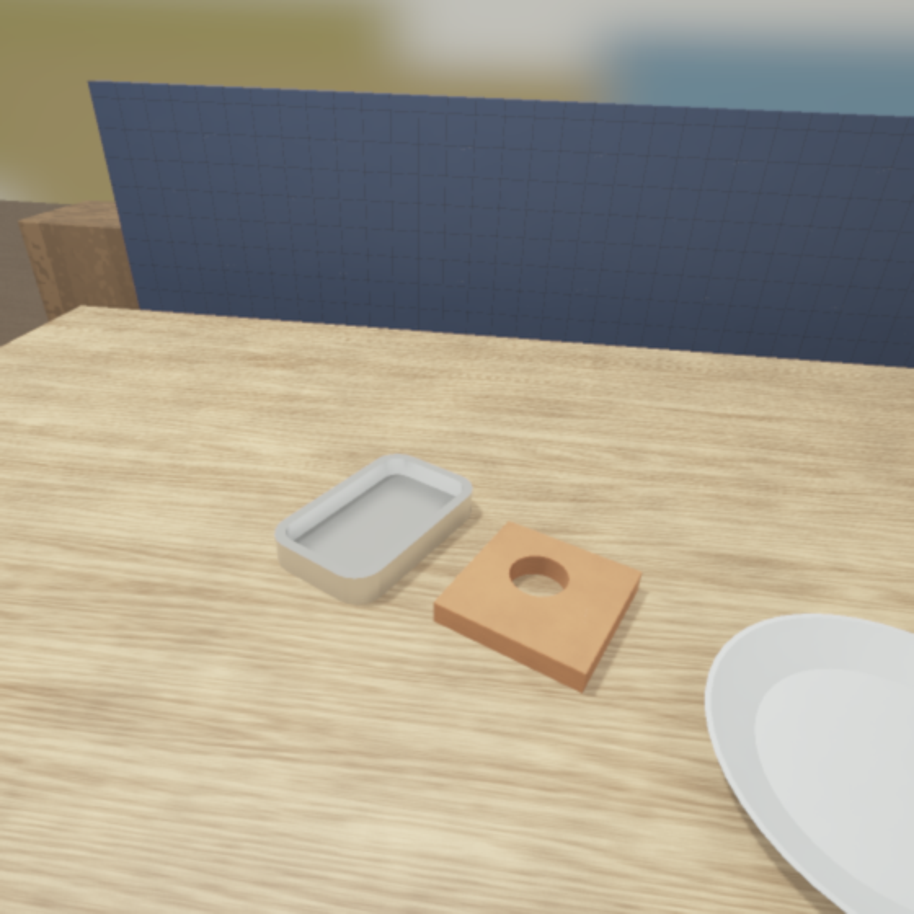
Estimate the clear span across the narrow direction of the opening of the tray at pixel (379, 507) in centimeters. 7
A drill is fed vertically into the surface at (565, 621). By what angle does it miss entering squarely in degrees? 0
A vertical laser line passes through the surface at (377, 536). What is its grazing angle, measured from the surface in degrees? 90
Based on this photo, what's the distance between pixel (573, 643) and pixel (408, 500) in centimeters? 17
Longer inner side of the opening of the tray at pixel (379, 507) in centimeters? 11
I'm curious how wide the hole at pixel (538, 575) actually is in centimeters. 4
